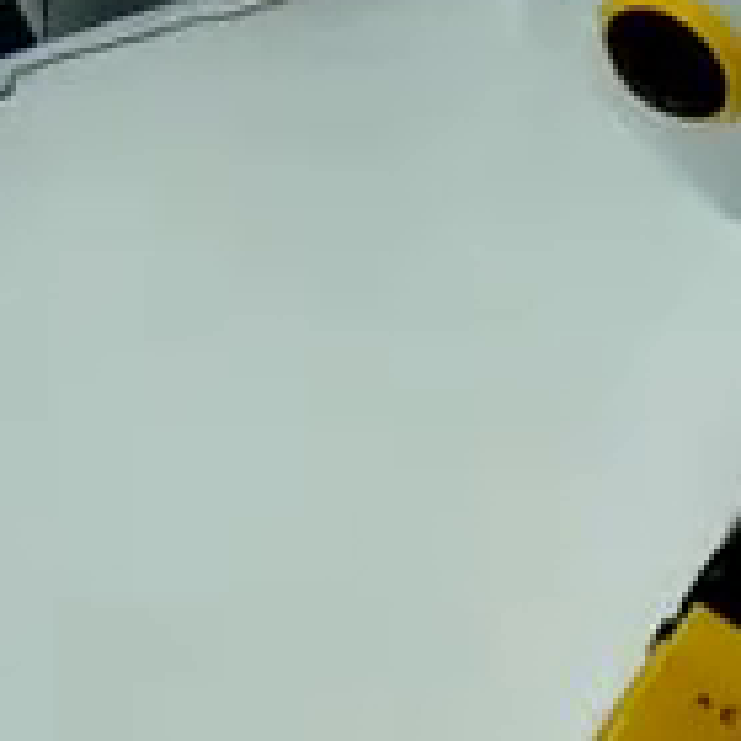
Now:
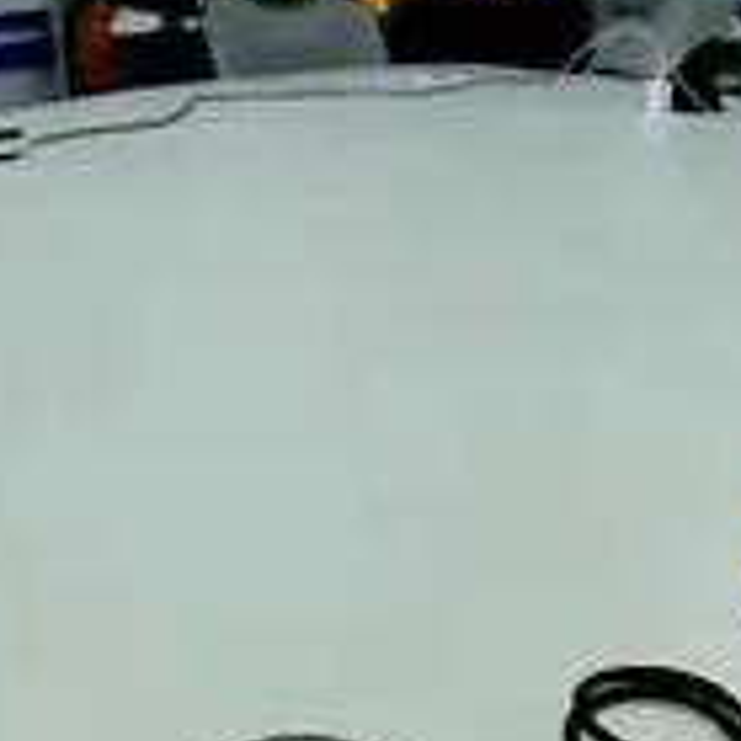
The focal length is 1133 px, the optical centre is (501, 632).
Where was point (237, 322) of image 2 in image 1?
[131, 321]
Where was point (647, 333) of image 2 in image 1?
[616, 230]
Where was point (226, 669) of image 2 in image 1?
out of view
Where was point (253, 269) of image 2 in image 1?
[132, 249]
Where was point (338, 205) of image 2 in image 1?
[207, 150]
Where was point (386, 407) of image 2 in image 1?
[348, 396]
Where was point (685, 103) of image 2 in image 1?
out of view
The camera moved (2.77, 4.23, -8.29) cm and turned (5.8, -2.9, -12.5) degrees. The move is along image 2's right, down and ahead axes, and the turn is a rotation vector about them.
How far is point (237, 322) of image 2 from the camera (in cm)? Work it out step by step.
In image 1: (131, 321)
Lens distortion: too large to triangulate
Depth: about 49.9 cm
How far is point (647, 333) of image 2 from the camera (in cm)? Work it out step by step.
In image 1: (616, 230)
Lens distortion: too large to triangulate
Depth: about 52.6 cm
